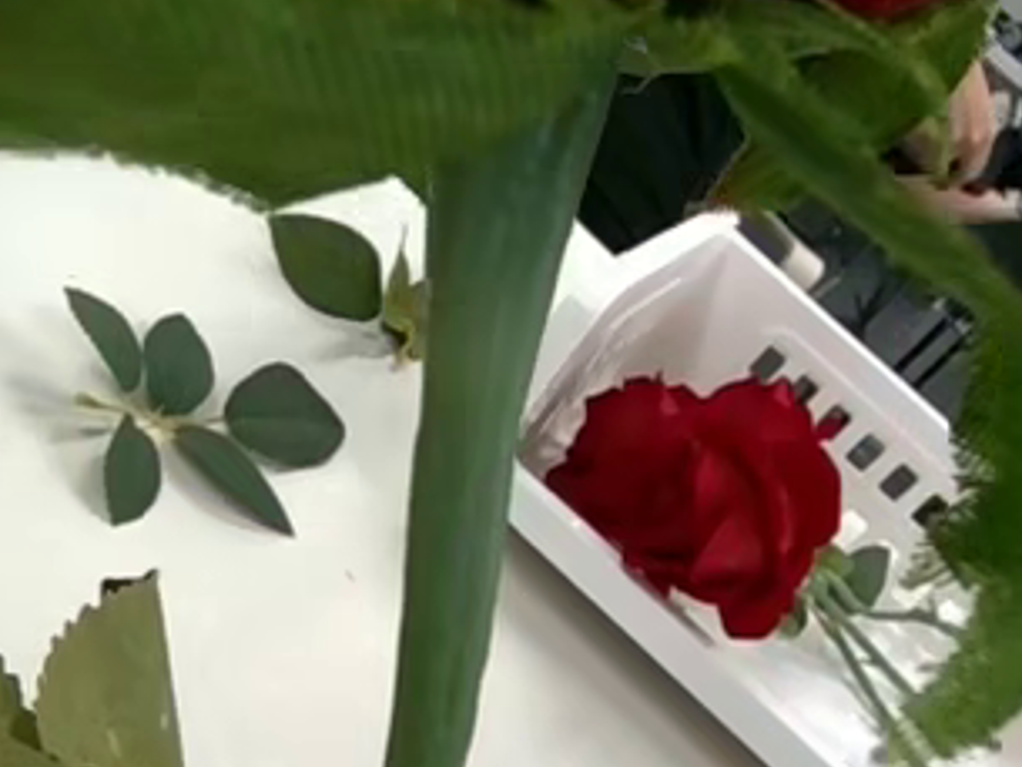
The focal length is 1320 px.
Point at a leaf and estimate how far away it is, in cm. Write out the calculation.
Pixel: (279, 413)
Edge pixels: (242, 380), (323, 460)
Size in pixels = √((323 - 242)² + (460 - 380)²) = 114 px
Actual size ≈ 4.8 cm
Distance = focal length · actual size / size in pixels = 1320 · 4.8 / 114 = 55.6 cm
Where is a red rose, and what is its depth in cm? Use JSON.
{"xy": [738, 504], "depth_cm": 53.7}
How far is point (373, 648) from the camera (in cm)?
49.1
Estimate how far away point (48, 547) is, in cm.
43.1
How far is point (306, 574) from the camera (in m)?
0.499
